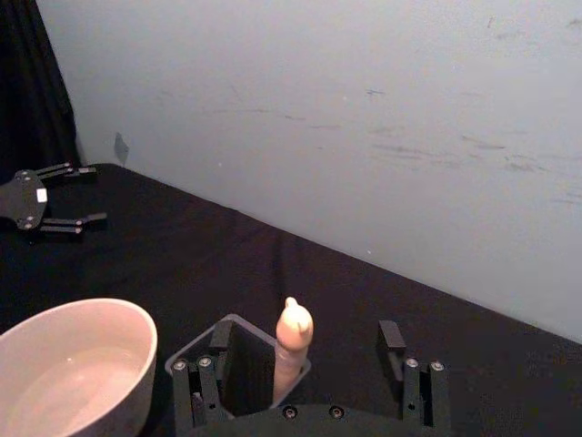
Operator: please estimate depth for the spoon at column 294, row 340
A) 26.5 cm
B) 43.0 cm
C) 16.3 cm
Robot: C
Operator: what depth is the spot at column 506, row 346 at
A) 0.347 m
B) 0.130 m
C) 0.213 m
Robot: A
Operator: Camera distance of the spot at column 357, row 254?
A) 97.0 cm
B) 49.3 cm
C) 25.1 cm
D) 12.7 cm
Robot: B
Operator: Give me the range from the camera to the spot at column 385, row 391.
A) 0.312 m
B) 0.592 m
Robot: A
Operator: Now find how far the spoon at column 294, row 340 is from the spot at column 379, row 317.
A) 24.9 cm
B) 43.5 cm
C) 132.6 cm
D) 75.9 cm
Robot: A
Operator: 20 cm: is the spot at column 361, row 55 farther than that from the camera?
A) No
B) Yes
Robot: B
